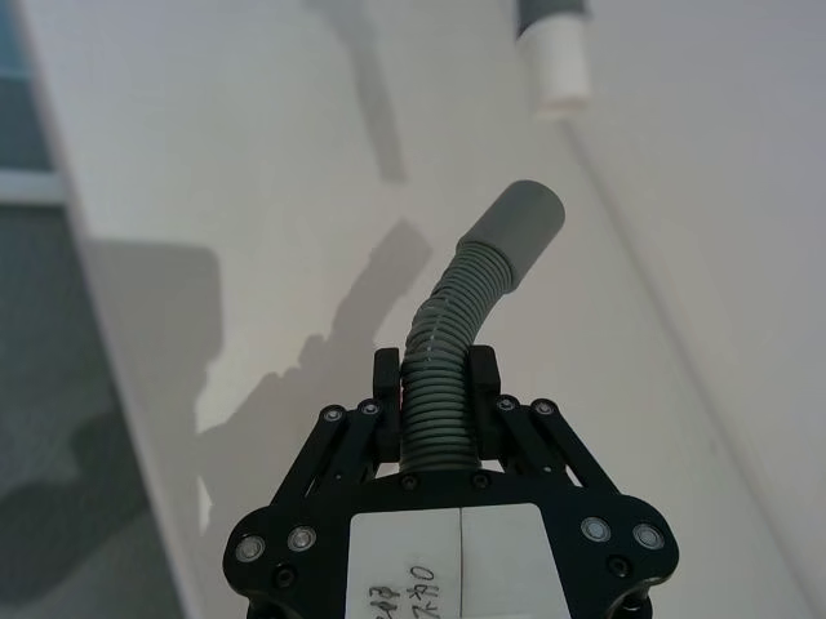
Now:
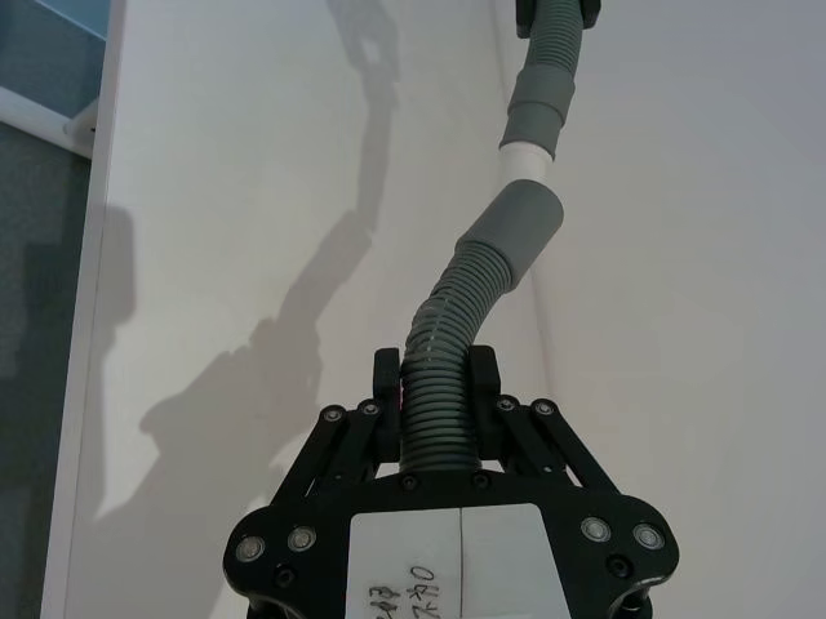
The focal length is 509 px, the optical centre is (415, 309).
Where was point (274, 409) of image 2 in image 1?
hidden
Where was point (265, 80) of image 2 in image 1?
[202, 65]
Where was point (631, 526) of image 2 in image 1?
on the gripper
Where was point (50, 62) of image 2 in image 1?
[21, 134]
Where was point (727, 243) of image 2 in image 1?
[790, 35]
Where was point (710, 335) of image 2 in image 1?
[797, 152]
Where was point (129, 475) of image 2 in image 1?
hidden
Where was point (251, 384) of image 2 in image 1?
[317, 402]
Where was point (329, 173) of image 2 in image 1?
[313, 140]
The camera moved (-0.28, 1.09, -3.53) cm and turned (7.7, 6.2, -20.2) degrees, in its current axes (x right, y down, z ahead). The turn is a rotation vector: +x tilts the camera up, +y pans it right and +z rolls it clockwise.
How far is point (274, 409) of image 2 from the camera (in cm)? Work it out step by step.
In image 1: hidden, so can't triangulate
Depth by eye ≈ 24.3 cm
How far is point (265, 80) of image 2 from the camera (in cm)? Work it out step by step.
In image 1: (202, 65)
Lens distortion: small
With the camera's turn undone = (202, 65) rotated by (-7.7, -6.2, 20.2) degrees = (237, 70)
Disparity in x = 237 - 265 = -28 px
Pixels from centre = 237 - 415 = -178 px
Depth = (focal length · move right - pixels from centre · move ahead) / disparity = (509 · (-0.28) - (-178) · (-3.53)) / (-28) = (-142.52 - 628.34) / (-28) = -770.86 / (-28) = 27.5 cm
